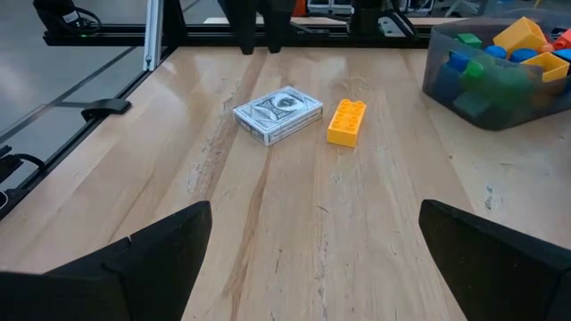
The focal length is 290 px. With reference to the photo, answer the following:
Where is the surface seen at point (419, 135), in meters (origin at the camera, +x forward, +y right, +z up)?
(0.333, 0.153, 0.031)

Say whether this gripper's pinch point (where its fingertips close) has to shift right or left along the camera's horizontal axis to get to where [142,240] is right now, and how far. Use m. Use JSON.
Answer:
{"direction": "left", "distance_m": 0.047}

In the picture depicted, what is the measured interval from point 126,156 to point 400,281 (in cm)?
29.7

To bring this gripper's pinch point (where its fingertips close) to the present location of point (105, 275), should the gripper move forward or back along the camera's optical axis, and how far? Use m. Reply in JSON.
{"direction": "back", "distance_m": 0.053}

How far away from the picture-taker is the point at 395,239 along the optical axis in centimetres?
23.2

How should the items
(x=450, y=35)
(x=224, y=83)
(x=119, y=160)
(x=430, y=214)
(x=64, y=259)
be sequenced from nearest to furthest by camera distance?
(x=430, y=214) → (x=64, y=259) → (x=119, y=160) → (x=450, y=35) → (x=224, y=83)

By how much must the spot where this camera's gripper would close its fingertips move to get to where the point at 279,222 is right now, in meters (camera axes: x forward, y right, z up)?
(0.139, -0.017, -0.032)

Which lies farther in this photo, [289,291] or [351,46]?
[351,46]

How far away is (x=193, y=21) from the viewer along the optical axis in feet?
1.948

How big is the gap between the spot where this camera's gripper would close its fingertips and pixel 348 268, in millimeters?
127

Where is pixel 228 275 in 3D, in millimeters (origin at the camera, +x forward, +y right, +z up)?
(214, -43, -83)

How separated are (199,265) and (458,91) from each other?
1.204 feet

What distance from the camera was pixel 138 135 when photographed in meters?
0.348

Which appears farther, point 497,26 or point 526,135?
point 497,26

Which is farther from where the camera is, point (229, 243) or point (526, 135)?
point (526, 135)

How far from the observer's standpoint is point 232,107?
389mm

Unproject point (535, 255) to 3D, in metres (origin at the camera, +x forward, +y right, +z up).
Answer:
(0.064, 0.055, -0.021)

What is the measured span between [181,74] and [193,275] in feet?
1.458

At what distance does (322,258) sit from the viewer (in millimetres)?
222

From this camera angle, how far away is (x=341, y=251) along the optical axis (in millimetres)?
226

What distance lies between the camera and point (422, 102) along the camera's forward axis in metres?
0.386

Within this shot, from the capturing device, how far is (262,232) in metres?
0.241

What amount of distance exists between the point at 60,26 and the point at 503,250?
75.5 cm

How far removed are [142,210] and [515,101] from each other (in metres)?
0.392

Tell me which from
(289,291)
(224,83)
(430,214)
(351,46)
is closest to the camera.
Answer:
(430,214)

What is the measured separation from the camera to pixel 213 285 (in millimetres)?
208

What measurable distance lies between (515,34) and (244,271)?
0.413 m
